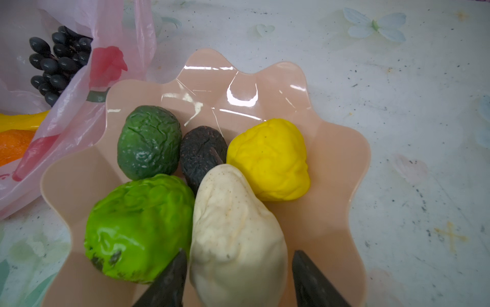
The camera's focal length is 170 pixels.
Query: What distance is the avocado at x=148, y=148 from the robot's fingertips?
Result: My estimate: 107 mm.
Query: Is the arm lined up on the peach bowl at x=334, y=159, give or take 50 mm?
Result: no
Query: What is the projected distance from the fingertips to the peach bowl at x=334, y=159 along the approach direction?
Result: It's 68 mm.
